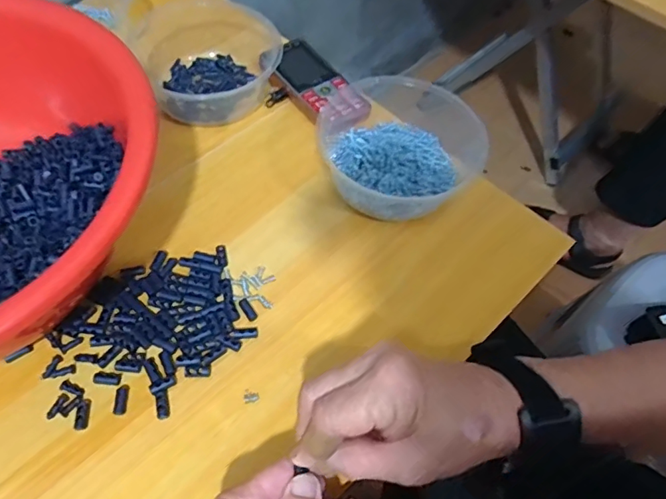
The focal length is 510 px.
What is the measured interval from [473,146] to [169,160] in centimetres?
95.7

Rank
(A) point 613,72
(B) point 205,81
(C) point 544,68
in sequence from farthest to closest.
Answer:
(A) point 613,72 → (C) point 544,68 → (B) point 205,81

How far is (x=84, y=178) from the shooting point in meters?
0.410

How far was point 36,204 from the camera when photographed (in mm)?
412

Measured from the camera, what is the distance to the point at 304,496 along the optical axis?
0.290 metres

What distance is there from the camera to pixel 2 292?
1.181 ft

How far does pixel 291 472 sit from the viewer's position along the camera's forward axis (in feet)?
0.973

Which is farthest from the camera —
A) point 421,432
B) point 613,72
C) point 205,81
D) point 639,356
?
point 613,72

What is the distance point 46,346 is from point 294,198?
0.774 ft

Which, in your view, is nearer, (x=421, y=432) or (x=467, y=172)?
(x=421, y=432)

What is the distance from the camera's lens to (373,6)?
1.082 m

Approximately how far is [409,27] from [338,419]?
113.6cm

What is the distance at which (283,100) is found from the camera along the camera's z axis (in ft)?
1.769

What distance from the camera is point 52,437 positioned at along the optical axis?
34.0 cm

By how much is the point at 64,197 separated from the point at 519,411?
366mm

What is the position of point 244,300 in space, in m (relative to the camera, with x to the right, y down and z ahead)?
(-0.071, 0.041, 0.404)

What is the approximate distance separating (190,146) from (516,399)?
1.207 ft

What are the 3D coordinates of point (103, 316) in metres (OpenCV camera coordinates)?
(-0.179, 0.052, 0.388)

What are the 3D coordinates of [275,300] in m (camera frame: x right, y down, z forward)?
(-0.047, 0.041, 0.410)

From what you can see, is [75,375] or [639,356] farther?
[75,375]

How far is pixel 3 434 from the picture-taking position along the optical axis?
339 mm

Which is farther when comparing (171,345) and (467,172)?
(467,172)

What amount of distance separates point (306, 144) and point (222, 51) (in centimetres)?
17.0
